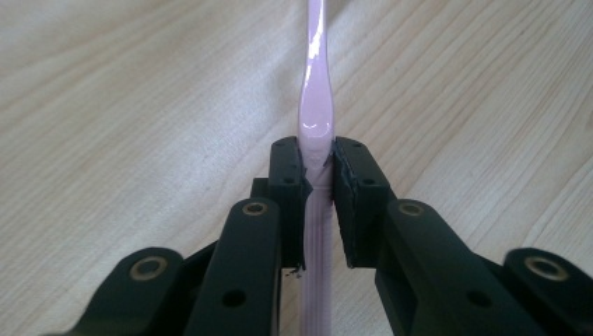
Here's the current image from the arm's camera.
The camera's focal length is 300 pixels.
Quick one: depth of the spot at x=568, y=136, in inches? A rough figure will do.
7 inches

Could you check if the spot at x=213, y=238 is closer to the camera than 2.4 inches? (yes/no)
No

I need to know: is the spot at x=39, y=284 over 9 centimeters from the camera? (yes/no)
Yes

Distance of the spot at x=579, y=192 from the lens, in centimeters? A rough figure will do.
18 centimeters

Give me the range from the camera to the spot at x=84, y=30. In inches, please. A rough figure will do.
6 inches

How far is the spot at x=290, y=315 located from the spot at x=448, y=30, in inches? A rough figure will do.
7 inches

